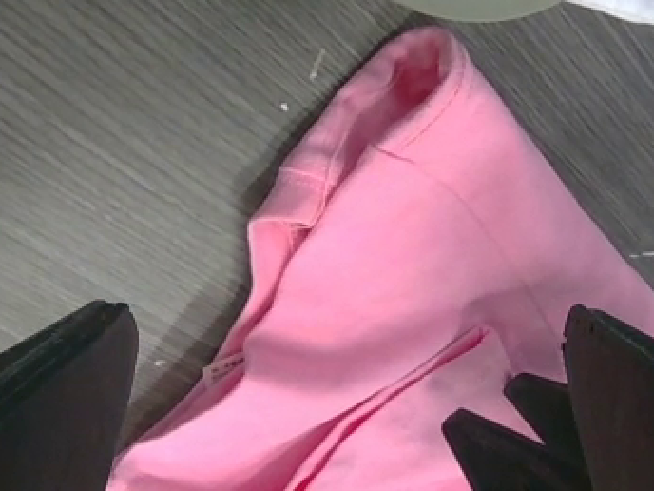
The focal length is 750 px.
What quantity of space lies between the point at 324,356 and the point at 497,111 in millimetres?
107

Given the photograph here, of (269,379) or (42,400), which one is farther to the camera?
(269,379)

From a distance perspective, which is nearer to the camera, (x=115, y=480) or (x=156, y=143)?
(x=156, y=143)

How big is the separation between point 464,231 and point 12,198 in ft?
0.501

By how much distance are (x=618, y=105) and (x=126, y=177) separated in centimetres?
19.5

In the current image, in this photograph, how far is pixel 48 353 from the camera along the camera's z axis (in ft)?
0.366

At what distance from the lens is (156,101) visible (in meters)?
0.235

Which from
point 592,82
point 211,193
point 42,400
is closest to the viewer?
point 42,400

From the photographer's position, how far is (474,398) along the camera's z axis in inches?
12.33

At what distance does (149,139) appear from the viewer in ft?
0.785

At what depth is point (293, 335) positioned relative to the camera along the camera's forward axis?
27.0cm

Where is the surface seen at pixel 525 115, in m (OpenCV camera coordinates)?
(0.077, -0.050, 0.284)

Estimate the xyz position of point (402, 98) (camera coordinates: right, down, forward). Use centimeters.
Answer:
(2.5, -4.8, 24.4)

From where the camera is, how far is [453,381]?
0.999 feet

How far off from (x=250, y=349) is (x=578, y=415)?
0.478 feet

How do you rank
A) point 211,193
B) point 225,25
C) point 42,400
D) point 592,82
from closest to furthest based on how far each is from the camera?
point 42,400, point 225,25, point 211,193, point 592,82

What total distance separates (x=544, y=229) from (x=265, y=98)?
4.73 inches

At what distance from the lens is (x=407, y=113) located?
0.240 m

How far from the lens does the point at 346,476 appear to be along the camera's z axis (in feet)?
0.995

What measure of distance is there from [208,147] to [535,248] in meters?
0.134

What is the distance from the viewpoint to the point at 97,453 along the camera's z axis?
13.0 cm

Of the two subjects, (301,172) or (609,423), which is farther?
(301,172)

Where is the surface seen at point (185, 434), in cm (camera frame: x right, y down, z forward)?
(-4.9, 6.6, 26.5)
